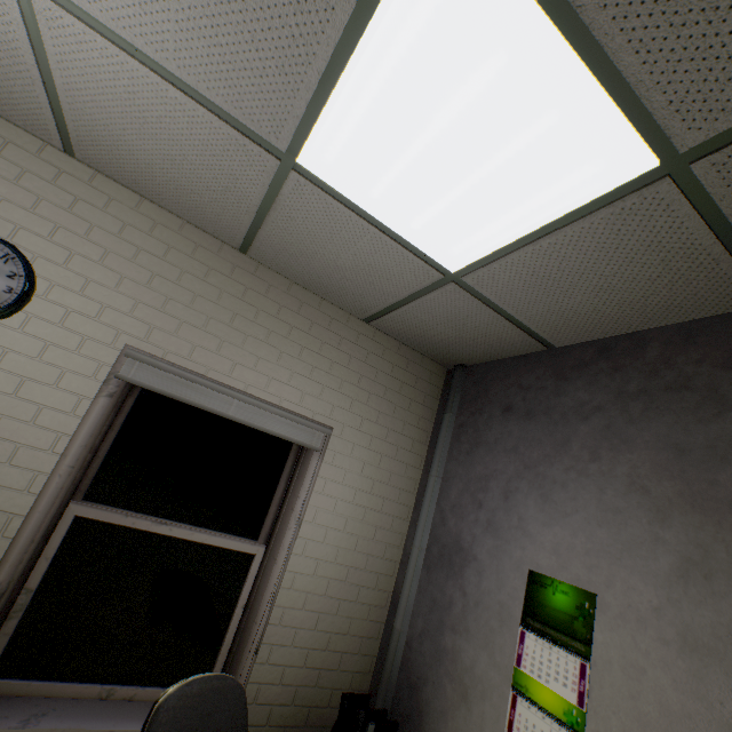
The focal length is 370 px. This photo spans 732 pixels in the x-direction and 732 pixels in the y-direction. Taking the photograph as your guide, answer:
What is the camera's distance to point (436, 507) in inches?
104

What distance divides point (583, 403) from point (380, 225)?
148 centimetres

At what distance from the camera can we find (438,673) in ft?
6.84

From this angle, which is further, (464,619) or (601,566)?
(464,619)

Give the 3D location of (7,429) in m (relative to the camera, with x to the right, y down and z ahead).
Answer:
(-1.73, 0.31, 1.76)

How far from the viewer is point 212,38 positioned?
1.22 metres

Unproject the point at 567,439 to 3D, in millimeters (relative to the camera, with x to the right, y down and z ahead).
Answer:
(1119, 409, 2029)

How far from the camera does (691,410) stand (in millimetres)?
1612

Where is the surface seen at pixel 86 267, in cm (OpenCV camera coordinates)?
(-154, -55, 202)

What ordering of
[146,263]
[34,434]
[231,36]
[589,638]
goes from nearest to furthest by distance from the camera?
[231,36] < [589,638] < [34,434] < [146,263]

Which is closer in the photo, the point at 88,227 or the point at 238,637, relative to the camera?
the point at 88,227

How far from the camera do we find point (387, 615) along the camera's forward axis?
2596 millimetres

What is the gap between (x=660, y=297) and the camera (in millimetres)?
1694

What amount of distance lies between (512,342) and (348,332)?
117 cm

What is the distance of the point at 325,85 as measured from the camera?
1270 mm

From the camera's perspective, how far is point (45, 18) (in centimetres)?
134

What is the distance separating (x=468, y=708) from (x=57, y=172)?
11.8ft

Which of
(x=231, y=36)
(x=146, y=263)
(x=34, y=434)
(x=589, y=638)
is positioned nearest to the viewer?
(x=231, y=36)

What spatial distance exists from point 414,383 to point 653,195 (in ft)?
6.57

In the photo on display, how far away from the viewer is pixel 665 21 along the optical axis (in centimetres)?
88

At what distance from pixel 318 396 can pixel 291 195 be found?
1.32 metres

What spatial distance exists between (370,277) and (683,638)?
2.12 meters

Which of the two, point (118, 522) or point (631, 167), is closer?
point (631, 167)
